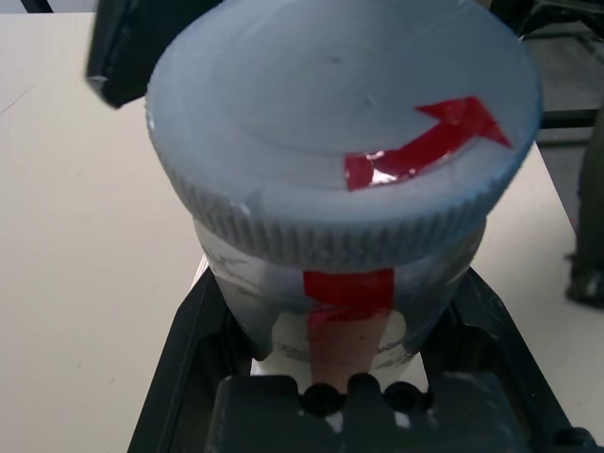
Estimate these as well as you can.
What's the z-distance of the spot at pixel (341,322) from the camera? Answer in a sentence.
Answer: Measured from the camera, the spot at pixel (341,322) is 0.067 m away.
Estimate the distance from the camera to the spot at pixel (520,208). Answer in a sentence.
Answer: From where the picture was taken, the spot at pixel (520,208) is about 0.320 m away.
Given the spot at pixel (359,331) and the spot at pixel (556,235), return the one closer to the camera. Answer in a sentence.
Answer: Between the spot at pixel (359,331) and the spot at pixel (556,235), the one more in the foreground is the spot at pixel (359,331).
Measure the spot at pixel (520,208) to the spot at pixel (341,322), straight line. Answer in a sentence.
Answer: Between the spot at pixel (520,208) and the spot at pixel (341,322), the distance is 0.313 m.
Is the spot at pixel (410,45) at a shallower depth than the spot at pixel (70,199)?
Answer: yes
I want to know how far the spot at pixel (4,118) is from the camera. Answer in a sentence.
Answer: The spot at pixel (4,118) appears at a camera distance of 0.425 m.
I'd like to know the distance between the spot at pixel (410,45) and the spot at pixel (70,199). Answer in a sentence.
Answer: The vector from the spot at pixel (410,45) to the spot at pixel (70,199) has a length of 0.359 m.
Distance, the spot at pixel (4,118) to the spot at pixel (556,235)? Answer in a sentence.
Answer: Between the spot at pixel (4,118) and the spot at pixel (556,235), the distance is 0.579 m.
